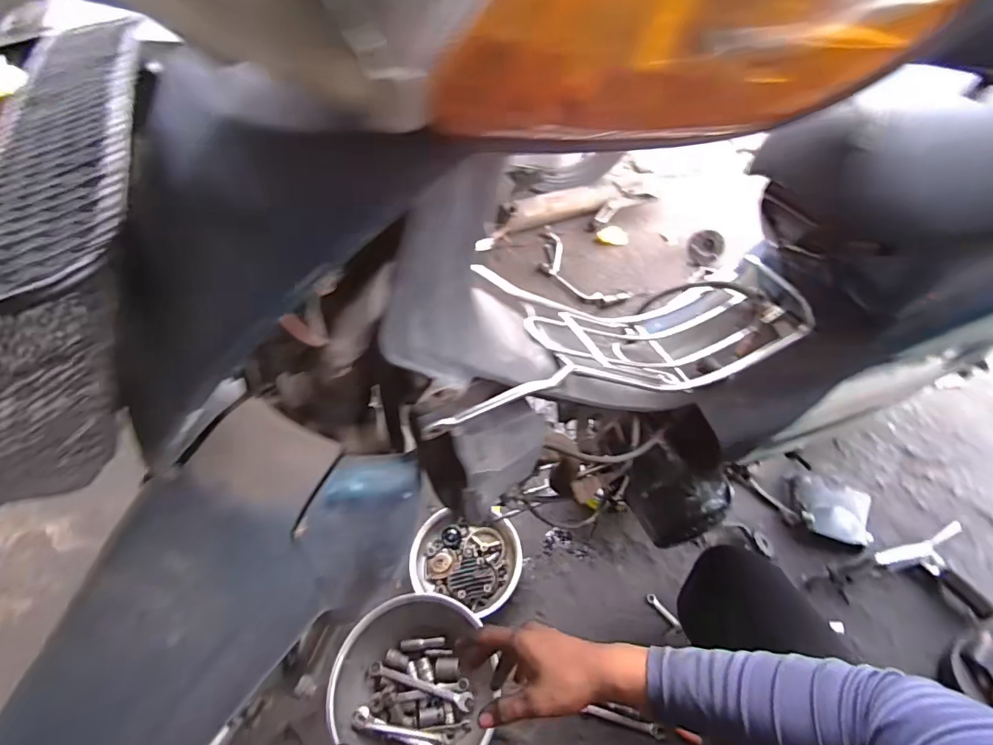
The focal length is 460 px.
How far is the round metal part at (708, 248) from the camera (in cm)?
149.2
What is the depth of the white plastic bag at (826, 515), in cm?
95.5
